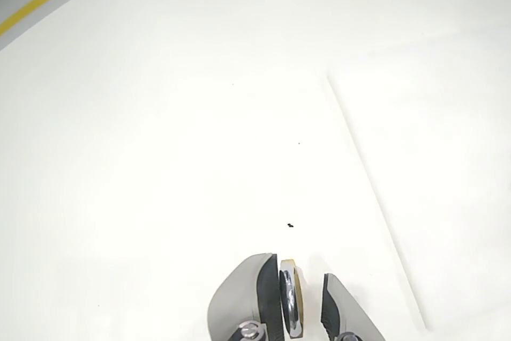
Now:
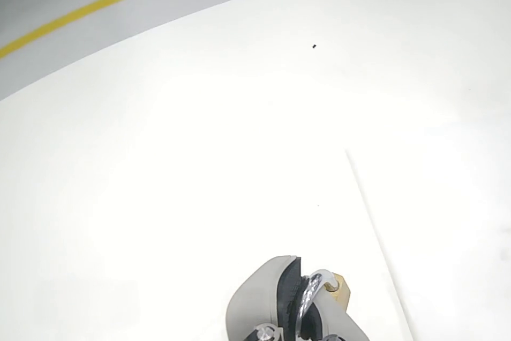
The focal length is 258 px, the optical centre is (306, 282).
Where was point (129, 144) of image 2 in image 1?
[92, 97]
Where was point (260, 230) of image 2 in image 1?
[235, 176]
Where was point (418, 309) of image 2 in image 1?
[415, 251]
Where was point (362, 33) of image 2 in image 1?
out of view
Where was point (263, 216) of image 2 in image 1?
[238, 161]
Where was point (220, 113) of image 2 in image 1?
[184, 50]
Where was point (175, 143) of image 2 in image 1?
[139, 90]
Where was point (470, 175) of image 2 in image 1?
[474, 94]
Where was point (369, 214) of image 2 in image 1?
[356, 147]
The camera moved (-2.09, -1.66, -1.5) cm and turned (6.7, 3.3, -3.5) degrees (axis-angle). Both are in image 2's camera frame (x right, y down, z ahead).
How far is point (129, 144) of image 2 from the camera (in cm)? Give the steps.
Match in image 1: (92, 97)
Lens distortion: too large to triangulate
Depth by eye ≈ 20.5 cm
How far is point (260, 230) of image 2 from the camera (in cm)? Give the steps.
Match in image 1: (235, 176)
Lens distortion: small
With the camera's turn undone = (235, 176) rotated by (-6.7, -3.3, 3.5) degrees = (228, 204)
Disparity in x = 228 − 260 = -32 px
Pixels from centre = 228 − 306 = -78 px
Depth = (focal length × move right − pixels from centre × move ahead) / disparity = (258 × (-2.09) − (-78) × (-1.5)) / (-32) = (-539.22 − 117) / (-32) = -656.22 / (-32) = 20.5 cm
